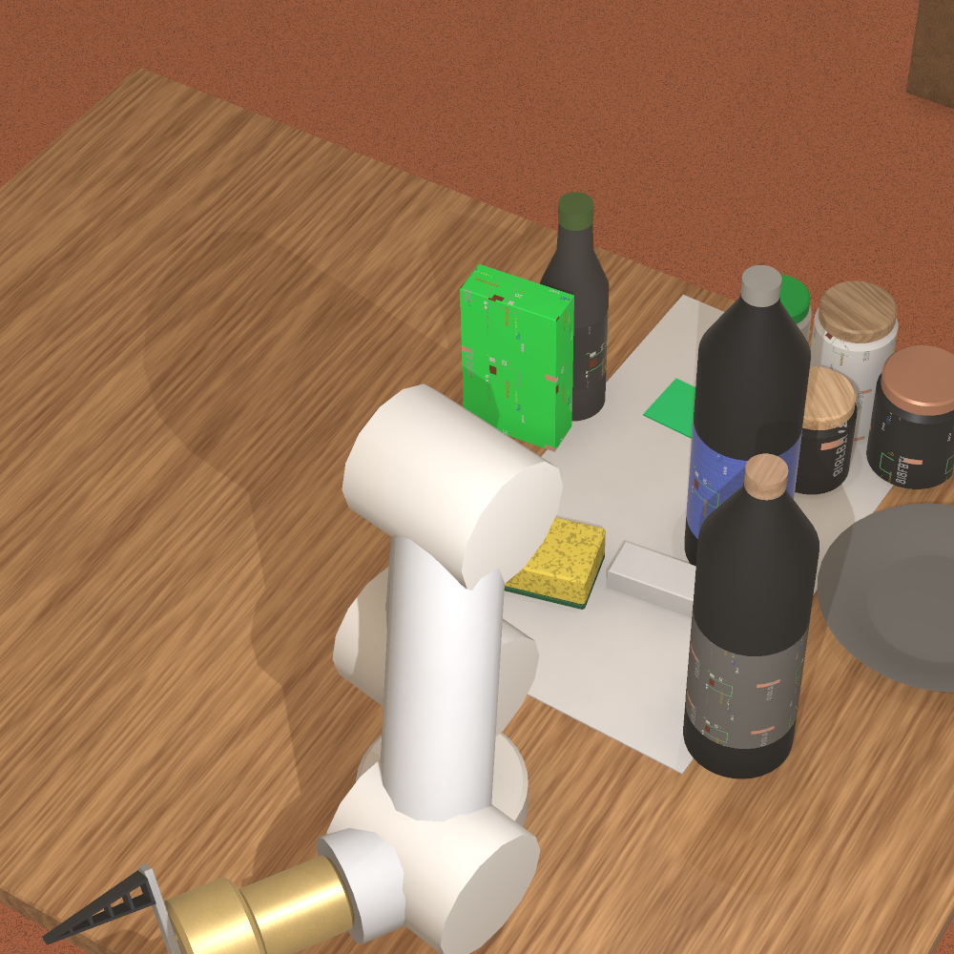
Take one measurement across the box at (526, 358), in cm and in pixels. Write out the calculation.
Physical span: about 9.9 cm
Endpoints: (461, 357), (572, 359)
Span in the image = sqrt((572 - 461)^2 + (359 - 357)^2) = 111 px
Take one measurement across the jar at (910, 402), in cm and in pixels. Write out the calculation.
Physical span: about 12.5 cm
Endpoints: (910, 346), (910, 488)
Span in the image = 488 - 346 = 142 px
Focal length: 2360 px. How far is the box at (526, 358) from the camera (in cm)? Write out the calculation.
Distance from the camera = focal length * physical span / span in the image = 2360 * 9.9 / 111 = 210.5 cm
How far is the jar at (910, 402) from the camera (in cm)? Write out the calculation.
Distance from the camera = focal length * physical span / span in the image = 2360 * 12.5 / 142 = 207.7 cm
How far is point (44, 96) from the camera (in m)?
3.899
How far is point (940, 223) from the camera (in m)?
3.649
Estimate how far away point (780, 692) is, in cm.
178.4
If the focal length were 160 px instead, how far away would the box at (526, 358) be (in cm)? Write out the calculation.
Distance from the camera = focal length * physical span / span in the image = 160 * 9.9 / 111 = 14.3 cm
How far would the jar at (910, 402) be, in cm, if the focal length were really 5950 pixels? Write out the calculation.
Distance from the camera = focal length * physical span / span in the image = 5950 * 12.5 / 142 = 523.8 cm
